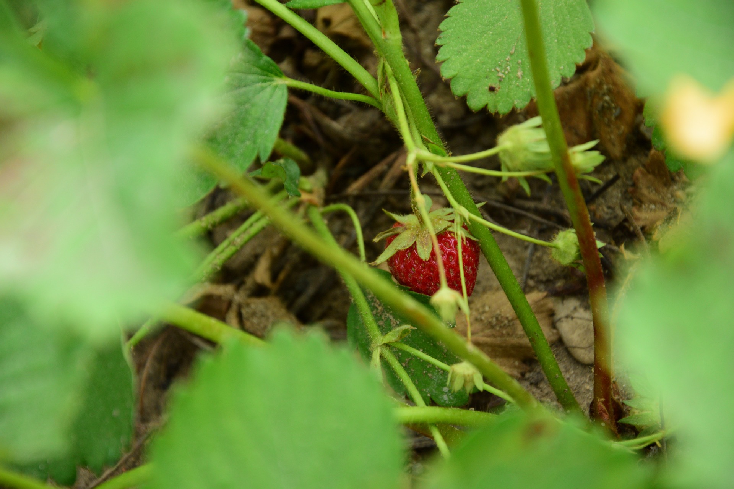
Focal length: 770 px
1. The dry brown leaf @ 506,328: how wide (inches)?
0.9 inches.
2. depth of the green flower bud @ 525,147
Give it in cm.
16.4 centimetres.
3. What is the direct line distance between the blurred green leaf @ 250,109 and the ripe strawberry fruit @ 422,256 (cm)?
5.5 centimetres.
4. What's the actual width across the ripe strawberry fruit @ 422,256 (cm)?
2.3 centimetres.
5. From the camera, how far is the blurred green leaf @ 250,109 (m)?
0.186 metres.
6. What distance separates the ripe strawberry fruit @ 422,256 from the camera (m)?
0.191 metres.
